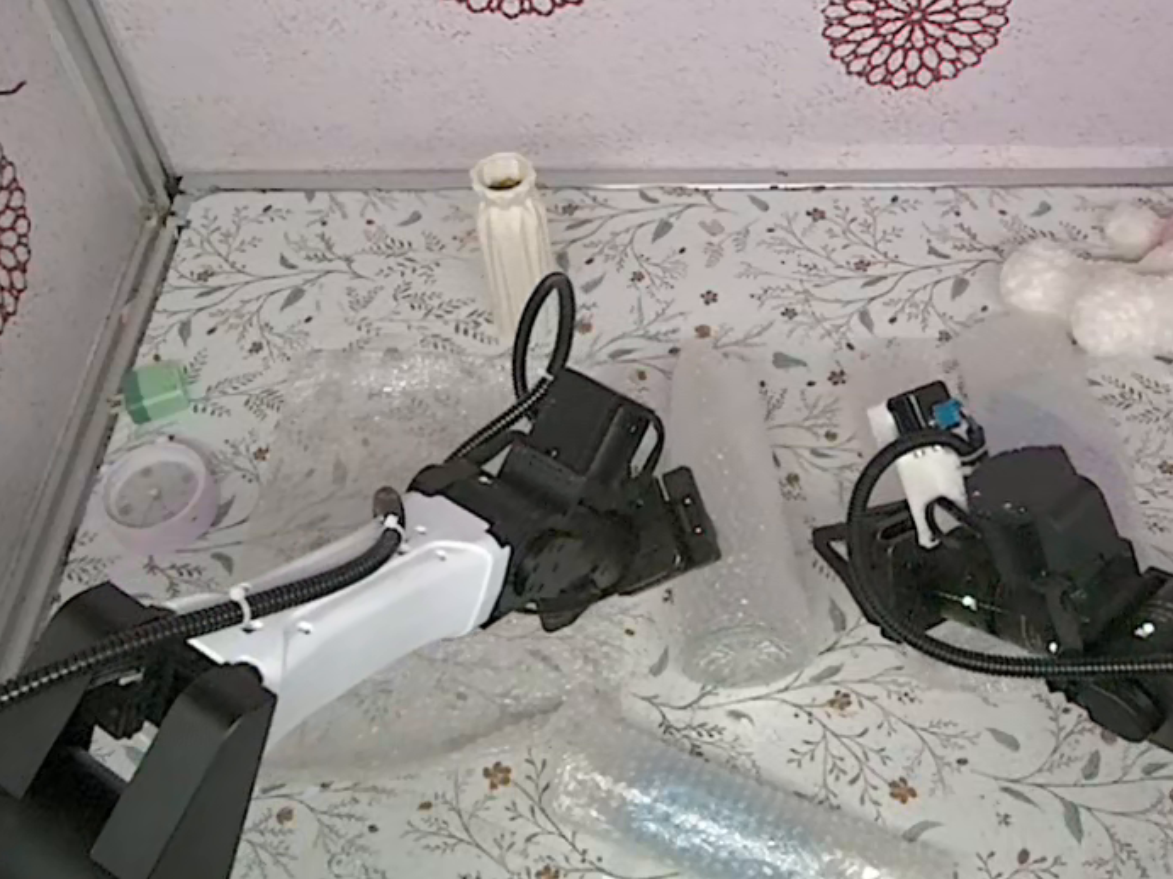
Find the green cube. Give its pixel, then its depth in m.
(157, 394), 1.065 m
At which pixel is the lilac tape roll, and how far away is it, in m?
(163, 499), 0.984 m
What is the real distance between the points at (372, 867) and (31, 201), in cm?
61.1
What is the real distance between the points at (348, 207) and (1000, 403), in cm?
63.8
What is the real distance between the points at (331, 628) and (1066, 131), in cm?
94.3
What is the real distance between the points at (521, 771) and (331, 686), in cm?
37.5
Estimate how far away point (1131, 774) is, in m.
0.876
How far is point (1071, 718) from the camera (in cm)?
90.0
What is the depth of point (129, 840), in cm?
44.3
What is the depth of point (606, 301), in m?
1.145
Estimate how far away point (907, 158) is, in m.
1.273
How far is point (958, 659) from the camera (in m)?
0.629
